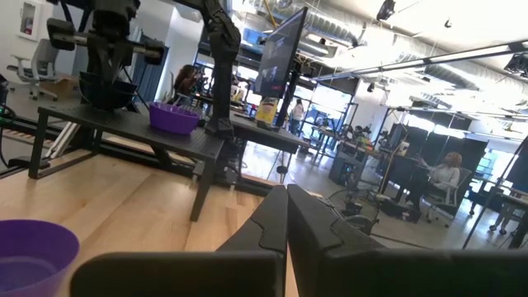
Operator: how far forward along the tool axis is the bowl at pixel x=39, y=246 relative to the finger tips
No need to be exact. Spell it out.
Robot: One hundred fifty-nine millimetres
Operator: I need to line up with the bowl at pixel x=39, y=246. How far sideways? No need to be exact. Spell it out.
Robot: Left: two hundred seventy-three millimetres
